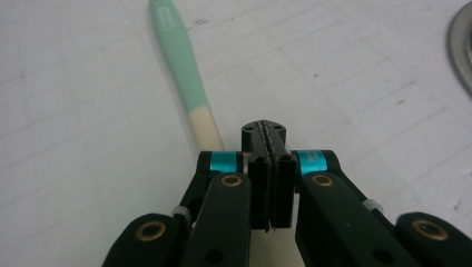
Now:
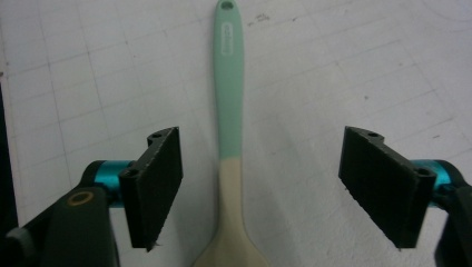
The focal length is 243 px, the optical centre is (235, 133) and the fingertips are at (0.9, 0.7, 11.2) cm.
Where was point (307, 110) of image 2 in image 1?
[252, 95]
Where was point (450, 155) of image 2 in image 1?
[421, 118]
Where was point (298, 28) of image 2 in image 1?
[237, 25]
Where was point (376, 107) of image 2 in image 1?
[328, 83]
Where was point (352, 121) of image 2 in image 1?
[303, 100]
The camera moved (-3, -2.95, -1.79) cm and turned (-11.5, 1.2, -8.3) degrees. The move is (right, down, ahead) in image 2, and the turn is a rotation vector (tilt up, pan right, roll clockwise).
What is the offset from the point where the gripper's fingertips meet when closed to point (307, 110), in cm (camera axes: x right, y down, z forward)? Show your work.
Match in image 1: (252, 95)
Lens distortion: small
Corrected for the turn = (252, 95) rotated by (11.5, -1.2, 8.3) degrees = (257, 46)
Shift in y = 46 - 110 = -64 px
Pixels from centre = 46 - 133 = -87 px
Depth = (focal length · move down - pixels from centre · move ahead) / shift = (243 · (-2.95) - (-87) · (-1.79)) / (-64) = (-716.85 - 155.73) / (-64) = -872.58 / (-64) = 13.6 cm
Right of the camera = (x - centre x) · depth / focal length = (307 - 235) · 13.6 / 243 = 4.0 cm
Down from the camera = (y - centre y) · depth / focal length = (110 - 133) · 13.6 / 243 = -1.3 cm
Offset = (right, down, depth) - fingertips = (4.0, -1.3, 13.6) - (0.9, 0.7, 11.2) = (3.1, -2.0, 2.4) cm
Is that point where the fingertips would close? no
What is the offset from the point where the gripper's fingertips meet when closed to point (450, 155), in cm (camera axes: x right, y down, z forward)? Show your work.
Match in image 1: (421, 118)
Lens distortion: small
Corrected for the turn = (421, 118) rotated by (11.5, -1.2, 8.3) degrees = (421, 96)
Shift in y = 96 - 155 = -59 px
Pixels from centre = 96 - 133 = -37 px
Depth = (focal length · move down - pixels from centre · move ahead) / shift = (243 · (-2.95) - (-37) · (-1.79)) / (-59) = (-716.85 - 66.23) / (-59) = -783.08 / (-59) = 13.3 cm
Right of the camera = (x - centre x) · depth / focal length = (450 - 235) · 13.3 / 243 = 11.8 cm
Down from the camera = (y - centre y) · depth / focal length = (155 - 133) · 13.3 / 243 = 1.2 cm
Offset = (right, down, depth) - fingertips = (11.8, 1.2, 13.3) - (0.9, 0.7, 11.2) = (10.9, 0.5, 2.1) cm
Is that point where the fingertips would close? no
